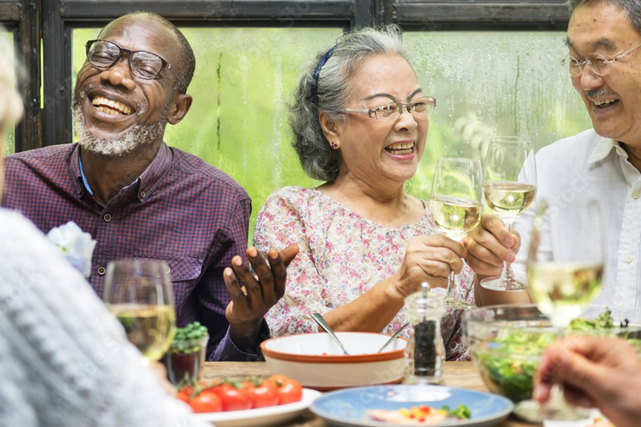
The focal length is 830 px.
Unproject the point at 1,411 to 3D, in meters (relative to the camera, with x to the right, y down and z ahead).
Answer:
(-0.31, 0.19, 0.82)

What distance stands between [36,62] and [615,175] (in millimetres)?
1963

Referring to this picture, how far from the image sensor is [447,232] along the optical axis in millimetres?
1768

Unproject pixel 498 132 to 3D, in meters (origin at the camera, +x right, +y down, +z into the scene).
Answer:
(0.66, -0.30, 3.07)

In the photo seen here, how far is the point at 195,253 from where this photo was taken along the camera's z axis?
2442mm

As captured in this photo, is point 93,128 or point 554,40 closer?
point 93,128

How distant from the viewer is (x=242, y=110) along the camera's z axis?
3.04m

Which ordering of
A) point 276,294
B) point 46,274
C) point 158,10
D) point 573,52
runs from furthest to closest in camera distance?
1. point 158,10
2. point 573,52
3. point 276,294
4. point 46,274

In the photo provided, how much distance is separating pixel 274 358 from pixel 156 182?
3.68 ft

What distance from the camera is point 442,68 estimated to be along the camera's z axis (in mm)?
3041

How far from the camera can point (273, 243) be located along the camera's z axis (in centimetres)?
237

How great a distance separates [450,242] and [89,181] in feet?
3.94

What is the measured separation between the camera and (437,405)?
1325 mm

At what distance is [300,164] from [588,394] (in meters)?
2.00

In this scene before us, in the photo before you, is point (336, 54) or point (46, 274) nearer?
point (46, 274)

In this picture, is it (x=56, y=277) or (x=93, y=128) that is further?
(x=93, y=128)

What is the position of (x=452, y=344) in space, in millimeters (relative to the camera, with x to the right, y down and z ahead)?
(374, 372, 2355)

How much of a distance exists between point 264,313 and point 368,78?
33.0 inches

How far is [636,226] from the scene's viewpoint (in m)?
2.36

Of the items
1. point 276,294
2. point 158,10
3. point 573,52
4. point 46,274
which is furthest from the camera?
point 158,10

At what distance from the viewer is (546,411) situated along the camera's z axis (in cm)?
104

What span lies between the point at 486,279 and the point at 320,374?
2.24 ft

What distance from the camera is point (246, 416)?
1249 mm
